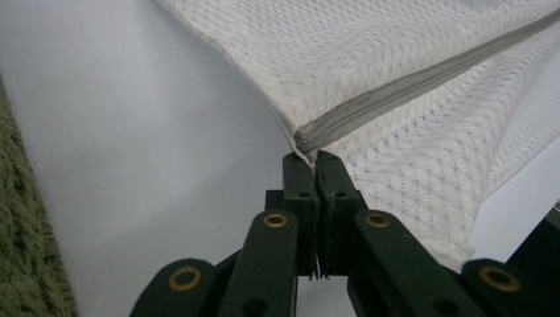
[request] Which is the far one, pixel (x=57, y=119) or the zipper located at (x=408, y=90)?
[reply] The zipper located at (x=408, y=90)
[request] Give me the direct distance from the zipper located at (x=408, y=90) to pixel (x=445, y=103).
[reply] 1.1 inches
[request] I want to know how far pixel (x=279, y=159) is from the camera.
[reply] 5.9 inches
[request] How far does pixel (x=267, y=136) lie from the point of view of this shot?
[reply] 6.1 inches
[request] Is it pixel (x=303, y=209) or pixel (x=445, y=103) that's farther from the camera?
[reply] Pixel (x=445, y=103)
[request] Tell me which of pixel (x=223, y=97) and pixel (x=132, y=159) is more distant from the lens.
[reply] Pixel (x=223, y=97)
